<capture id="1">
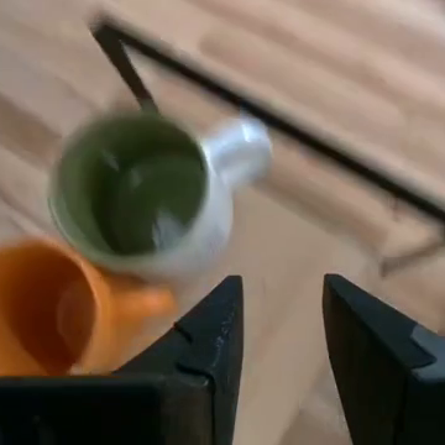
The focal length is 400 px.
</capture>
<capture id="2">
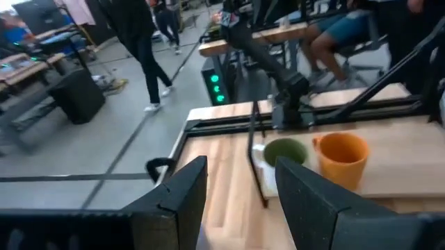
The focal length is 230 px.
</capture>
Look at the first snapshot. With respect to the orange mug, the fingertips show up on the right side of the frame.
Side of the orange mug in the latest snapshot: right.
